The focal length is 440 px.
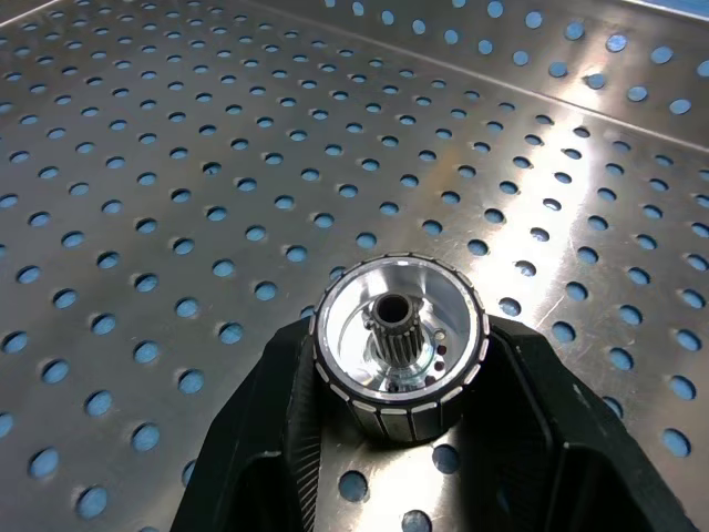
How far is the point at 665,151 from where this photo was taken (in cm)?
16.8

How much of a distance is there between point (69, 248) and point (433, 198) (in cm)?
11.7

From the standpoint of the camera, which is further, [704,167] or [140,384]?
[704,167]

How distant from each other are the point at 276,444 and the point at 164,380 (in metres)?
0.058

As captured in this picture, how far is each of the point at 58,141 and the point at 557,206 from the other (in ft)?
0.601

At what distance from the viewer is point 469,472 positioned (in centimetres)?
9.5

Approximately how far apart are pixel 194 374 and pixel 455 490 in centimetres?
6.9

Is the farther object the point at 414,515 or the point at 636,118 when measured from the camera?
the point at 636,118

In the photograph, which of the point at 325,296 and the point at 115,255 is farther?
the point at 115,255

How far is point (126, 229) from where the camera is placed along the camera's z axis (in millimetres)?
137

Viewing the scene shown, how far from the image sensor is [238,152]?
16.0cm

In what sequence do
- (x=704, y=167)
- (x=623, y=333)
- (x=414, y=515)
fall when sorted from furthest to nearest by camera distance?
(x=704, y=167) > (x=623, y=333) > (x=414, y=515)

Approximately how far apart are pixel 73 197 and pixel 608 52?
20.4 centimetres

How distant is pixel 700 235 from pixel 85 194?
20.7 centimetres

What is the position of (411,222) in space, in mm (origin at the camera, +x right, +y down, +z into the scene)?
(19, -15, 144)

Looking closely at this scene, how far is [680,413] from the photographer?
0.110 m

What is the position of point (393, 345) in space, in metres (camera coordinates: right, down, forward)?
(0.008, 0.016, 0.089)

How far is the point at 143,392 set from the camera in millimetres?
107

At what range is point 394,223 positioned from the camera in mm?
144

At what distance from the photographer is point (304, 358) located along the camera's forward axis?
0.092 metres

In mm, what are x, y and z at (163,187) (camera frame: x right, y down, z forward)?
(-65, -27, 148)

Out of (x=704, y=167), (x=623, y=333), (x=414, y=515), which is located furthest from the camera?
(x=704, y=167)

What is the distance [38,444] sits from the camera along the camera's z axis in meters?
0.100
